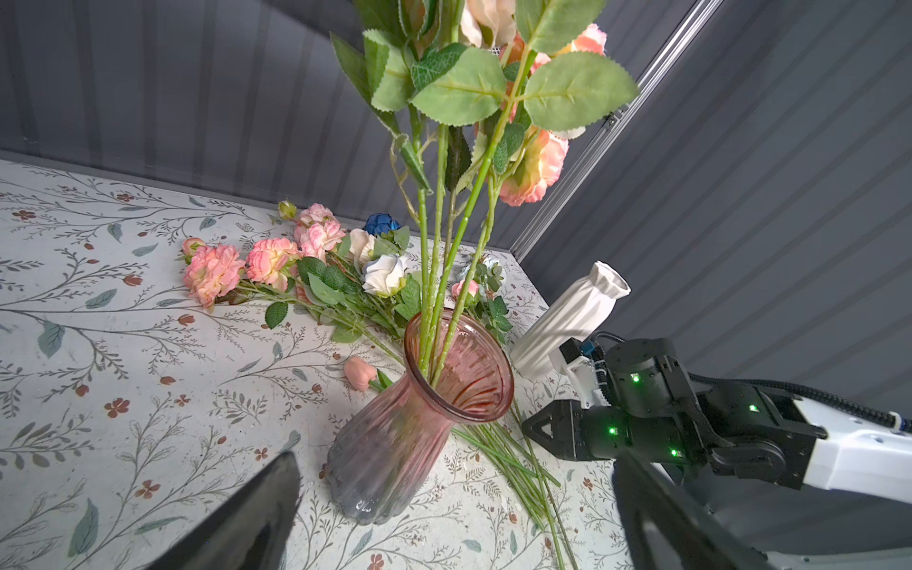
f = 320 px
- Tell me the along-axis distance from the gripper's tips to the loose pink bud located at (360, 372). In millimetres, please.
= 264
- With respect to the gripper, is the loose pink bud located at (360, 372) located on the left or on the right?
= left
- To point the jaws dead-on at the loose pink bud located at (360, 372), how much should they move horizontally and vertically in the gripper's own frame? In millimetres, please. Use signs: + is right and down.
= -120, 191
